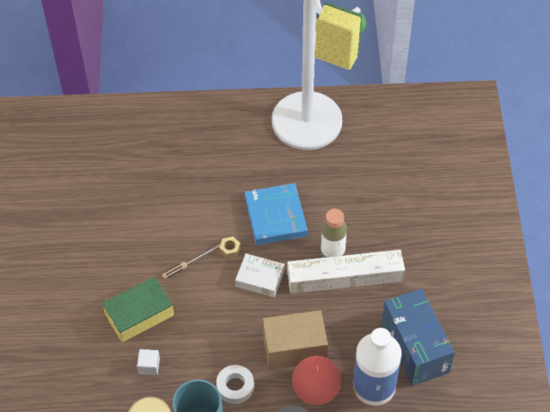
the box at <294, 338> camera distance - 6.8 ft
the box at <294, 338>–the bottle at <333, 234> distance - 0.6 ft
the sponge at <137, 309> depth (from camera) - 7.0 ft
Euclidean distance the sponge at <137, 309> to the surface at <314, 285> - 1.0 ft
